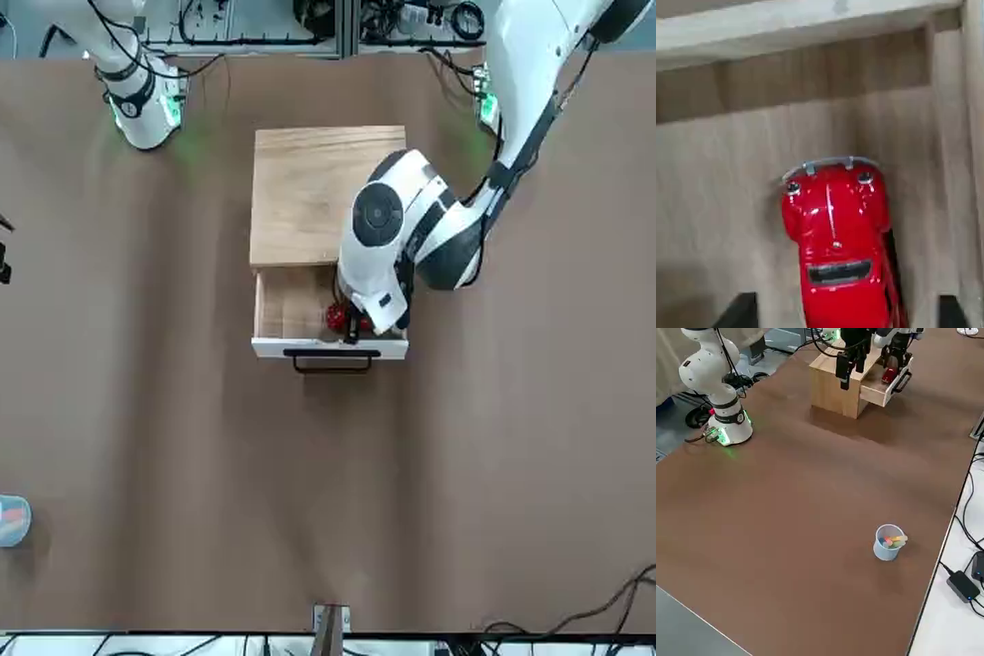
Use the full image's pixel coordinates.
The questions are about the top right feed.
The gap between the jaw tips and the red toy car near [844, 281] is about 1.3 cm.
